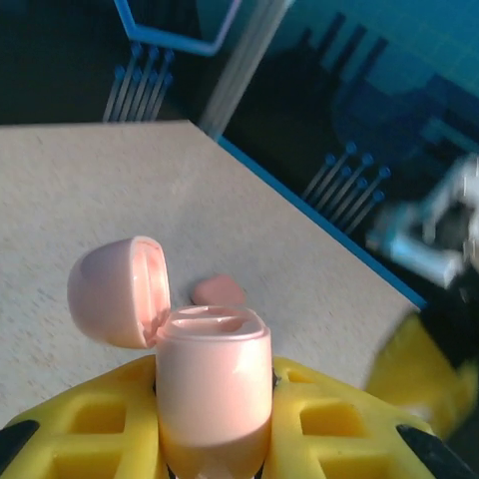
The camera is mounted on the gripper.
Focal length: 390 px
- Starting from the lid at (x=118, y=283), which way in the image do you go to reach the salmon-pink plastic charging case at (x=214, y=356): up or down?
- Down.
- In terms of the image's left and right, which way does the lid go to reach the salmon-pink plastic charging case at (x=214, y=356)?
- Right.
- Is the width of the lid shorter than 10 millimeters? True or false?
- False.
